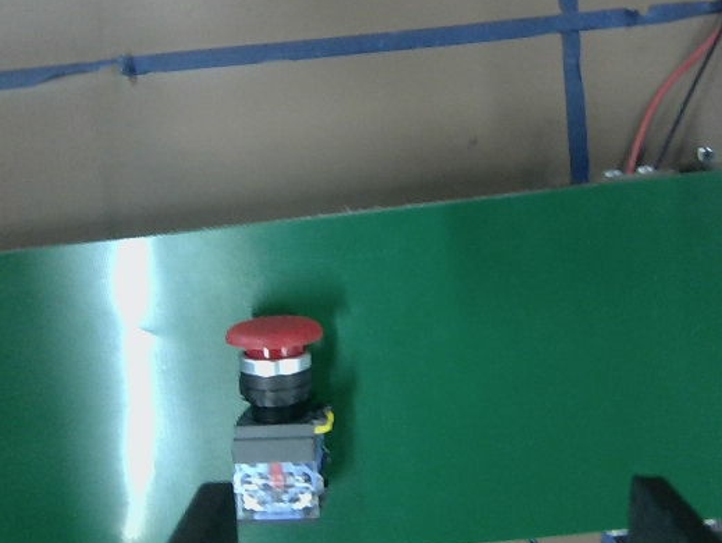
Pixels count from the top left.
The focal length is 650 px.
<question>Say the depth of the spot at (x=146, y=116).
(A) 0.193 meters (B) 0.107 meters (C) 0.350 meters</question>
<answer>C</answer>
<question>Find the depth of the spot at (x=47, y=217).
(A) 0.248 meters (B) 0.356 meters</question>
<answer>B</answer>
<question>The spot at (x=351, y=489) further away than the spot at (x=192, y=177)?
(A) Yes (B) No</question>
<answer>B</answer>
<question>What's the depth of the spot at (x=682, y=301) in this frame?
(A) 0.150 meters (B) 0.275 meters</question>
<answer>B</answer>
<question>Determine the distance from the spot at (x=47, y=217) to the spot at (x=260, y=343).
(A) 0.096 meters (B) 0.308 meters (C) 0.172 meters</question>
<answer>C</answer>
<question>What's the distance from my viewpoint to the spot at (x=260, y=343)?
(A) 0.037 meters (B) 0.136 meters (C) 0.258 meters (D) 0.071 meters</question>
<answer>C</answer>
